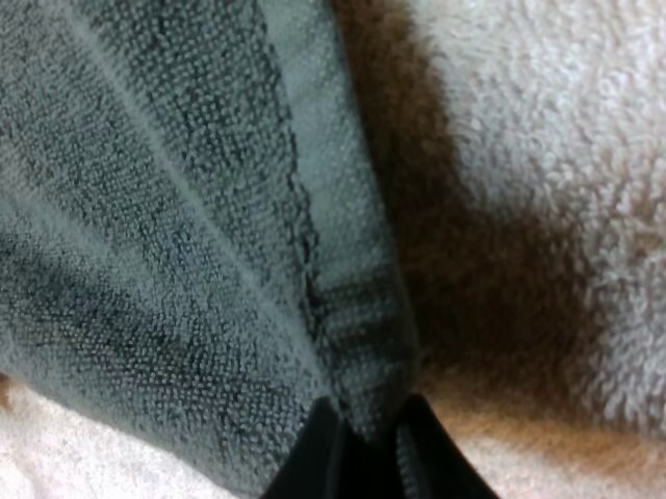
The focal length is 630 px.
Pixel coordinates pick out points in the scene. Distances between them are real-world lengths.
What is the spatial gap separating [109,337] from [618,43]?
5.55 inches

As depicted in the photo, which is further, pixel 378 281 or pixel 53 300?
pixel 53 300

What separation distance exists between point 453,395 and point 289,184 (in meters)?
0.058

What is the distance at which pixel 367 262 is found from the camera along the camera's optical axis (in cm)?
11.1

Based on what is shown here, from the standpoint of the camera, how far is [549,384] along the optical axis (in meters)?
0.124

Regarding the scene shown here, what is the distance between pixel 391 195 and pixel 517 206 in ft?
0.076

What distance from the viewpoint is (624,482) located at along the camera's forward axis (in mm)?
123

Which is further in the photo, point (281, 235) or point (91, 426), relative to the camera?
point (91, 426)

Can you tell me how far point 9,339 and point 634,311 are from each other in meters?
0.169

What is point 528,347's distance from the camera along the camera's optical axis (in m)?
0.124

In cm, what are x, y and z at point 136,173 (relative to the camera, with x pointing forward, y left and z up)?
(14.7, 4.7, 2.0)

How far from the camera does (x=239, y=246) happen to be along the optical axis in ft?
0.439

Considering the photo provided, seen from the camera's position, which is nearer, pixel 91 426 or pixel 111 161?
pixel 111 161

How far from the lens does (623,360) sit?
0.114 m

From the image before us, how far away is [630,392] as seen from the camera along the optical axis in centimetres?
11.6

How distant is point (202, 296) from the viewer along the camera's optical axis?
150mm

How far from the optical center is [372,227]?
11.1 centimetres

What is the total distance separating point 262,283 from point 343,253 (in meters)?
0.026

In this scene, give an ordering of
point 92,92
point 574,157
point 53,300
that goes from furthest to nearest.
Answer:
point 53,300, point 92,92, point 574,157

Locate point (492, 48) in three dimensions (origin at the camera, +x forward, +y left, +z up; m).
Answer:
(0.105, -0.025, 0.035)

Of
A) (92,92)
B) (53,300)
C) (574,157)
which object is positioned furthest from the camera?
(53,300)

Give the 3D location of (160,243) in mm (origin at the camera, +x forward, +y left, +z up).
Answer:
(151, 43, 4)

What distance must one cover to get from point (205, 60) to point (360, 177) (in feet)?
0.131
